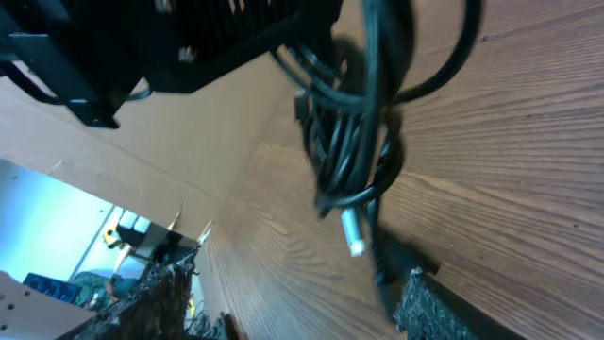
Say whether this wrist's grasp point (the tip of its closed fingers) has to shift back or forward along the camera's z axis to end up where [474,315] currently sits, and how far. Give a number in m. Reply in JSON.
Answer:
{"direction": "back", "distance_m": 0.031}

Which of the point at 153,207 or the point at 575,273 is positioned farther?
the point at 153,207

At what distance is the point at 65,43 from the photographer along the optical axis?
9.5 cm

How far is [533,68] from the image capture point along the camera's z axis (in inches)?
13.07

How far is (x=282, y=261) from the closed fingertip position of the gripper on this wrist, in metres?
0.470

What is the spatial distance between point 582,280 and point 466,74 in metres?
0.281

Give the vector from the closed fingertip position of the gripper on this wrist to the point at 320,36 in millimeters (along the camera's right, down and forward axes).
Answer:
(9, -88, 28)

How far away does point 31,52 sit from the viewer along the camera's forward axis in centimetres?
9.6

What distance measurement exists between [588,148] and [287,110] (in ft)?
2.443

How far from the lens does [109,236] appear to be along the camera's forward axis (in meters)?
3.153

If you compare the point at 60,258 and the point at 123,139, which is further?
the point at 60,258

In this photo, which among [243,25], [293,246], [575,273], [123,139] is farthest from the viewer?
[123,139]

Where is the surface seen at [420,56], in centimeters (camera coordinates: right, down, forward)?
(20.3, -18.9, 51.4)

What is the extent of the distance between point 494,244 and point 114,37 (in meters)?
0.318

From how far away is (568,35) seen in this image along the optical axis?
0.319 m

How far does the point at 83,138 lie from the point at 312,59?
876mm

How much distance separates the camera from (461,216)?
31.6 cm

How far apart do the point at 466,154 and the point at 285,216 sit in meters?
0.362

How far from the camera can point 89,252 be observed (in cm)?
309.3

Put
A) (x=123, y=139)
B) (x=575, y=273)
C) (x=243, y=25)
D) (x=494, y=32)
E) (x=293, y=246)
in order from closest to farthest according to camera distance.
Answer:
(x=243, y=25)
(x=575, y=273)
(x=494, y=32)
(x=293, y=246)
(x=123, y=139)

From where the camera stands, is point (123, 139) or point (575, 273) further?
point (123, 139)

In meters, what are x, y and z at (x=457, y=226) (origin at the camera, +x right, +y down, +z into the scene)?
(0.163, 0.060, 0.315)

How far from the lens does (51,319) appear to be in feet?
1.043

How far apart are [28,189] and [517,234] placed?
384.0 centimetres

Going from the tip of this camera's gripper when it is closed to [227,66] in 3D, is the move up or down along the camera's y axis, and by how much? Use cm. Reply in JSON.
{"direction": "up", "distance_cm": 7.8}

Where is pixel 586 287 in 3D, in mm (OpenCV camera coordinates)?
(203, 84, 215)

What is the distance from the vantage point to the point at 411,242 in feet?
1.150
